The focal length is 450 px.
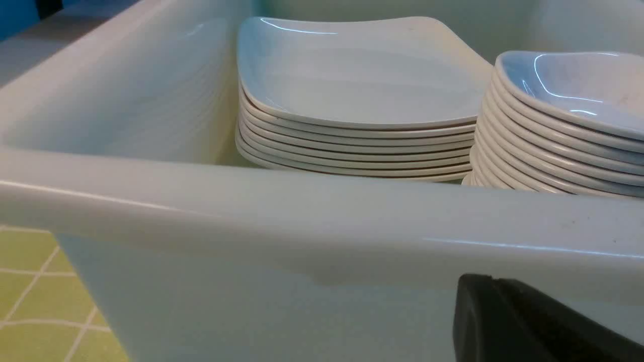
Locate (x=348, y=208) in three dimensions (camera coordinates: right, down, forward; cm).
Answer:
(0.7, 0.6, 12.2)

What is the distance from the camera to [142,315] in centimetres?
19.4

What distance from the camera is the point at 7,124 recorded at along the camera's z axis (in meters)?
0.16

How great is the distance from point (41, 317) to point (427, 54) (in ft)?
1.26

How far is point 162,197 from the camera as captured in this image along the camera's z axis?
0.404 ft

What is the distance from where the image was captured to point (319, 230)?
0.12 metres

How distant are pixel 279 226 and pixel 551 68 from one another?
255mm

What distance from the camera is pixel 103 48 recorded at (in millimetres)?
229

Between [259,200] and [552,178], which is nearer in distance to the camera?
[259,200]

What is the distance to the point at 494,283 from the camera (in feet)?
0.35

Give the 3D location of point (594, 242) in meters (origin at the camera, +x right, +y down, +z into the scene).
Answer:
(0.069, 0.014, 0.117)

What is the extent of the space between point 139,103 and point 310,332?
0.16m

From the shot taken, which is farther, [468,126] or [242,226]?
[468,126]

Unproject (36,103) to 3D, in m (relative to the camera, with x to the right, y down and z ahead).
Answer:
(-0.108, -0.031, 0.172)

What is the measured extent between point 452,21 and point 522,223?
489mm

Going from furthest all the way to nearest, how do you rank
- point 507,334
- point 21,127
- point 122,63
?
point 122,63 > point 21,127 > point 507,334

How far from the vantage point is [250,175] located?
133mm

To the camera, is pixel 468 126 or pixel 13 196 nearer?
pixel 13 196

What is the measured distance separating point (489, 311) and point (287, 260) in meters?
0.05

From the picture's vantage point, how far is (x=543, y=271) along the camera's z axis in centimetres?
11.4

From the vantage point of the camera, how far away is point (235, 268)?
16.0 centimetres

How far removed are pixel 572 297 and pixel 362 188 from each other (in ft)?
0.20

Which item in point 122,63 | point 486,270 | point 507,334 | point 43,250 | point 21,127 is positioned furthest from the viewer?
point 43,250
